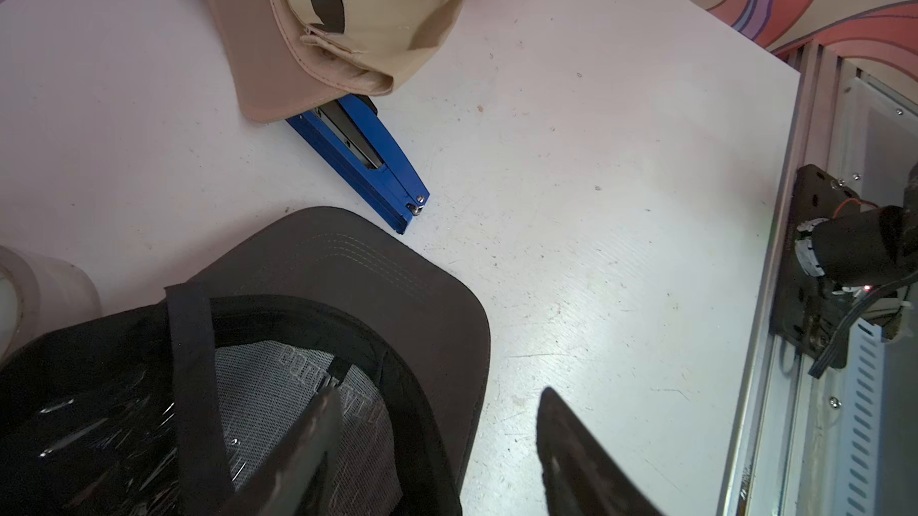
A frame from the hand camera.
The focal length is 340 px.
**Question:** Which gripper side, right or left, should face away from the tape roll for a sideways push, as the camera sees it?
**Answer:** Right

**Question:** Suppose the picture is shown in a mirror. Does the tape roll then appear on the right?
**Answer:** Yes

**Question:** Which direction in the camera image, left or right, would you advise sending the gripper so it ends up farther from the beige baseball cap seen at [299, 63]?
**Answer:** Right

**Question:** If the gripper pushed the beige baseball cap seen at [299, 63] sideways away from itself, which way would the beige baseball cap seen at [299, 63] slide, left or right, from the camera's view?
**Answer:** Left

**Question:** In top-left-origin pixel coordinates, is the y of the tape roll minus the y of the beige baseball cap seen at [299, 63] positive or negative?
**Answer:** Positive

